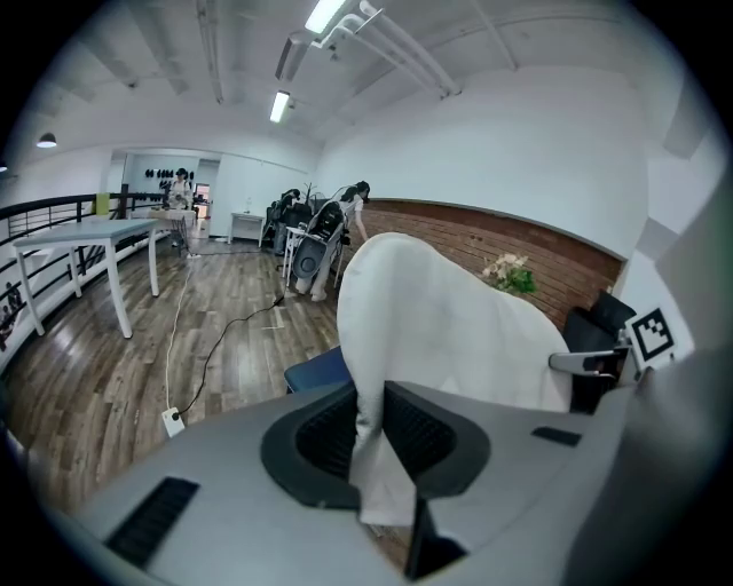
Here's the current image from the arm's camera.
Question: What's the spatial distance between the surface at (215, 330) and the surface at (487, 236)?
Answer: 7.7 ft

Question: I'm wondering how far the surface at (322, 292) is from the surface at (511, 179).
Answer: 7.3 ft

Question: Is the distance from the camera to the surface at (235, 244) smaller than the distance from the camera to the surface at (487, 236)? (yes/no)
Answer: no

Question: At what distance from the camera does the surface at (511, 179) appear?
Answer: 3.0 ft

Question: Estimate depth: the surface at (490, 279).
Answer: 2.2 ft

